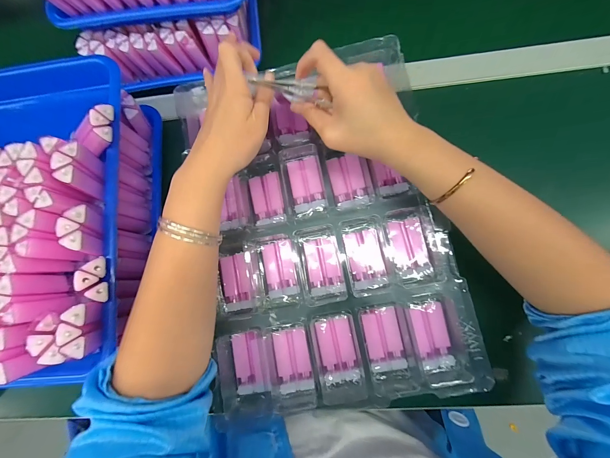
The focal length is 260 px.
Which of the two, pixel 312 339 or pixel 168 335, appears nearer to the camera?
pixel 168 335

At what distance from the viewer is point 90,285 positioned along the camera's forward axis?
0.213m

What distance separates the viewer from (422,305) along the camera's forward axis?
0.293 metres

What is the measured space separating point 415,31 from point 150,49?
488mm

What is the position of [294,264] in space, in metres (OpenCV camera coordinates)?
(-0.013, 0.044, 0.318)

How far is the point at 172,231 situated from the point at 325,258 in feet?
0.557

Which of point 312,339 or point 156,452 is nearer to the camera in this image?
point 156,452

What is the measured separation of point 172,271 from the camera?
23.0 cm

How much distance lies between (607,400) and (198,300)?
0.311m

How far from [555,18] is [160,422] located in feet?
2.245

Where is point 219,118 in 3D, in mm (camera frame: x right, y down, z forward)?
(-80, -103, 239)

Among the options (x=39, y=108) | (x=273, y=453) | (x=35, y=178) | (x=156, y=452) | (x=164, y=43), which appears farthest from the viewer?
(x=39, y=108)

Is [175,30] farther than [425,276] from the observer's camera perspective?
Yes

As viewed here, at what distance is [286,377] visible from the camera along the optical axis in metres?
0.299

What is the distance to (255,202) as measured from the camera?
0.334 metres

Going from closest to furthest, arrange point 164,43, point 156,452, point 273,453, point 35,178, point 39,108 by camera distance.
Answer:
point 156,452
point 35,178
point 273,453
point 164,43
point 39,108

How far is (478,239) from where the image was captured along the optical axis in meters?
0.251

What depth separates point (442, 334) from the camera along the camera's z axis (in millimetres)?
290

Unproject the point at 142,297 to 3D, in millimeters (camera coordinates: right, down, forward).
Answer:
(-143, 60, 226)

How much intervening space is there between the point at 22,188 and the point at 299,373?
0.315 meters

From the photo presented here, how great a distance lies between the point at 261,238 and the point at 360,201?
132 millimetres

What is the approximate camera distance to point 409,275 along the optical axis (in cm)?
30.0

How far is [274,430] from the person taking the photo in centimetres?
28.6
